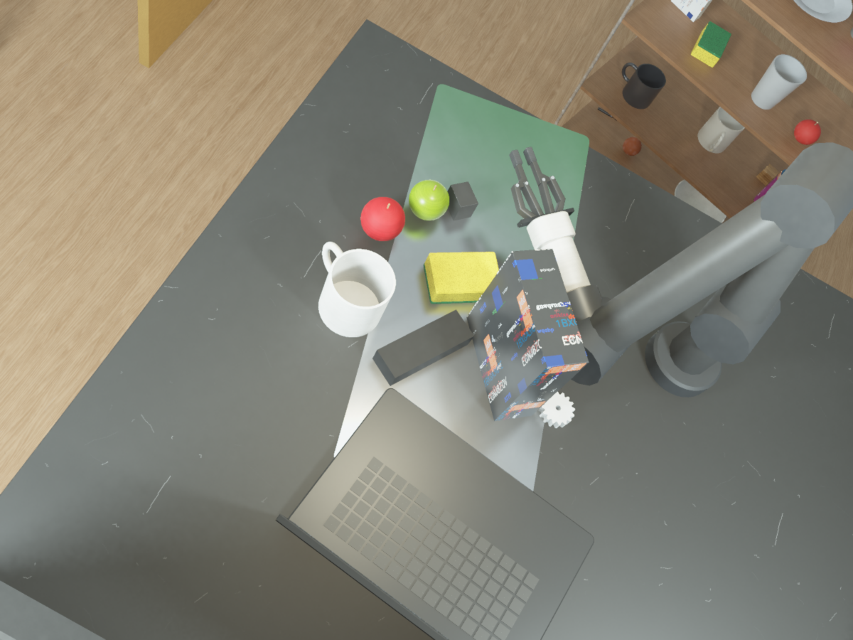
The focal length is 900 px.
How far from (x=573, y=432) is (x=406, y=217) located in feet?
1.311

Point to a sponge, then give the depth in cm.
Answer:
(458, 276), 129.4 cm

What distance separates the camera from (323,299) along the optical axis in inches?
48.10

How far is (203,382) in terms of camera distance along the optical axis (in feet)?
3.820

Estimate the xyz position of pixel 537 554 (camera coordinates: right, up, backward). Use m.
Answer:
(0.143, -0.303, -1.169)

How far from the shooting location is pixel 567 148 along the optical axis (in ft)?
4.924

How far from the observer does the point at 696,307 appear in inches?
56.25

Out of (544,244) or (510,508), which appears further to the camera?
(544,244)

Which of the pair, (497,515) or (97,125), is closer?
(497,515)

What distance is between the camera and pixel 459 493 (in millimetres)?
1177

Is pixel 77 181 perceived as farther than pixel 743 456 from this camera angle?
Yes

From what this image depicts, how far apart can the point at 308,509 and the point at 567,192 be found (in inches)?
26.46

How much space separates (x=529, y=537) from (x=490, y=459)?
0.369ft

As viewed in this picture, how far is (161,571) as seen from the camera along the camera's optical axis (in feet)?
3.454

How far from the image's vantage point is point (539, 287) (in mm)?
1127

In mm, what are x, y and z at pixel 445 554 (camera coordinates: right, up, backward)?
(24, -294, -1136)

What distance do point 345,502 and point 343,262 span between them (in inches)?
12.54

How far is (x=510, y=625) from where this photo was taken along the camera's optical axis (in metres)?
1.119
